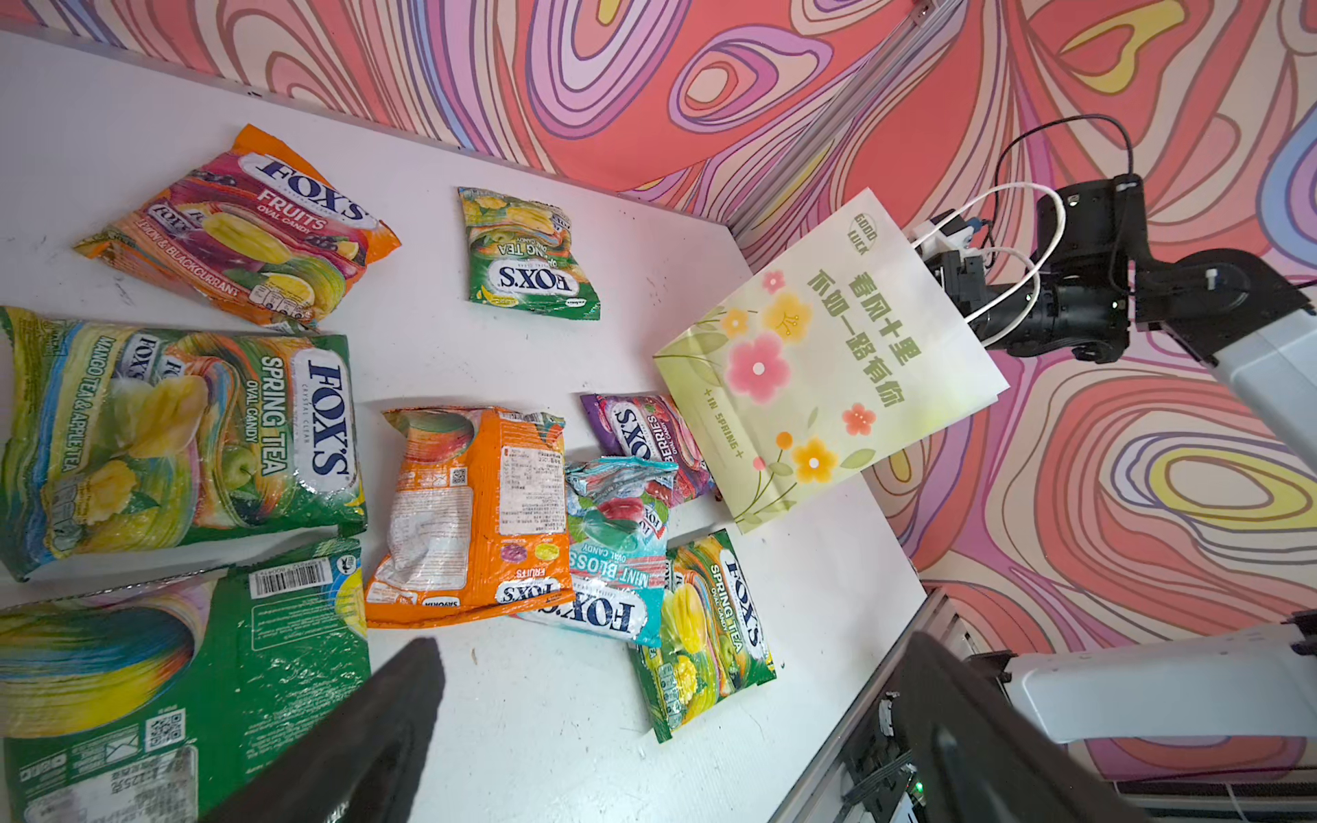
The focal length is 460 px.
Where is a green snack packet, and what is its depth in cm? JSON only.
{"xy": [528, 276], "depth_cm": 47.2}
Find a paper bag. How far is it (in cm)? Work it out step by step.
Location: (839, 361)
Edges: (753, 277), (876, 459)
Size in the image = sqrt((876 - 753)^2 + (459 - 277)^2) = 220 px
Real size: about 19.7 cm
Distance = focal length * real size / size in the image = 460 * 19.7 / 220 = 41.2 cm
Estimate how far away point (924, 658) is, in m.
0.080
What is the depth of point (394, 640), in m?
0.293
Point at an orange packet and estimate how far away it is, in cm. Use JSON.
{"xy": [477, 521], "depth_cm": 31.3}
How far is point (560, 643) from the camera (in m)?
0.354
